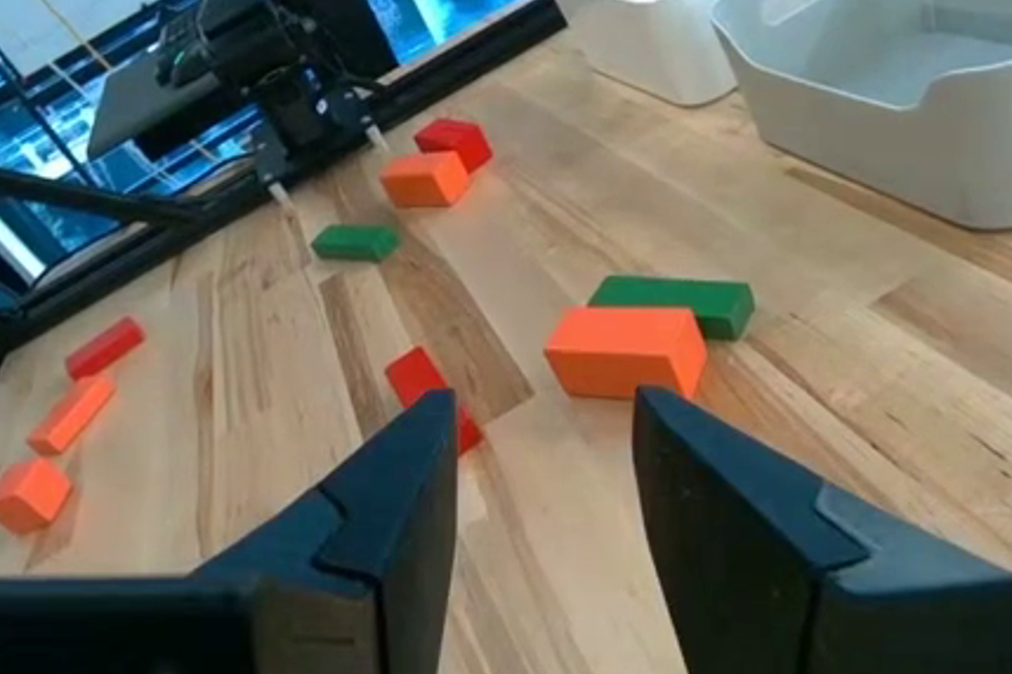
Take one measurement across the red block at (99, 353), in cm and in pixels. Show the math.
True size ≈ 6.4 cm
Edges: (69, 375), (138, 326)
Size in pixels = √((138 - 69)² + (375 - 326)²) = 85 px
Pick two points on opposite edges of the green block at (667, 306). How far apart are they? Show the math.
True size ≈ 7.7 cm
Edges: (590, 300), (750, 313)
Size in pixels = √((750 - 590)² + (313 - 300)²) = 161 px
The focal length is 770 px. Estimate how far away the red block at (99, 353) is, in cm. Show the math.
Depth = focal length · true size / size in pixels = 770 · 6.4 / 85 = 58.0 cm
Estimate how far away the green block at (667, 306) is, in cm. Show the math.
Depth = focal length · true size / size in pixels = 770 · 7.7 / 161 = 36.8 cm
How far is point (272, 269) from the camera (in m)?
0.618
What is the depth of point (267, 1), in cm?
67.9
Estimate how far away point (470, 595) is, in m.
0.294
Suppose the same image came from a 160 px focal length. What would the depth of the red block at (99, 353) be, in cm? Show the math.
Depth = focal length · true size / size in pixels = 160 · 6.4 / 85 = 12.0 cm
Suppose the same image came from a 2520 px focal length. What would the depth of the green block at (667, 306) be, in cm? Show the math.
Depth = focal length · true size / size in pixels = 2520 · 7.7 / 161 = 120.5 cm
